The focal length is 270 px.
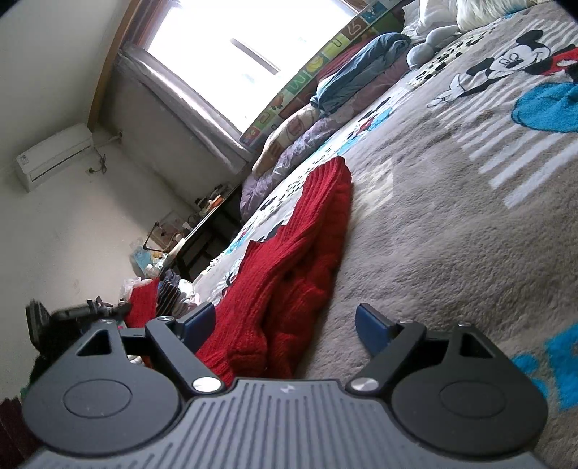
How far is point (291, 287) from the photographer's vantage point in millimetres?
181

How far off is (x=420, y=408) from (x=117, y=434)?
6.3cm

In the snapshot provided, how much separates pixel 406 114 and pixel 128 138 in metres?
2.631

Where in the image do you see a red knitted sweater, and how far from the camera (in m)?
(289, 259), 0.190 m

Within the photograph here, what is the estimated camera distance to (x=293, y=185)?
3.018 feet

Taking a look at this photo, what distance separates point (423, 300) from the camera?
0.120 m

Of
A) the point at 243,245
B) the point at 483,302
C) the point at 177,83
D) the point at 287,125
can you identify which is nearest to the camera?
the point at 483,302

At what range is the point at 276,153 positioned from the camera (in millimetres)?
1442

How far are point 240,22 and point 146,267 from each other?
187.3 centimetres

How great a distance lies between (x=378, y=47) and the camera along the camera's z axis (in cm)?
90.1

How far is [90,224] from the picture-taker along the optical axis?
1.745 m

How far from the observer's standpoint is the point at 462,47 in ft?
1.301

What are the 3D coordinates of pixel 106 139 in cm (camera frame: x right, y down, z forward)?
(-181.2, -105.7, 212.8)

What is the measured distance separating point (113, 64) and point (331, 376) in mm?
2700

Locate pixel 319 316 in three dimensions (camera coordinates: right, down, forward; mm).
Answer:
(24, 52, 188)

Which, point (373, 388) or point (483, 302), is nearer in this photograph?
point (373, 388)

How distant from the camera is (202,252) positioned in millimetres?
2317

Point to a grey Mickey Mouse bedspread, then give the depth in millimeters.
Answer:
[433,234], 148 millimeters

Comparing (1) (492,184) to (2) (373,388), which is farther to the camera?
(1) (492,184)

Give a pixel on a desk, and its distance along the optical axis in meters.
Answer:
(202, 231), 1.851 meters
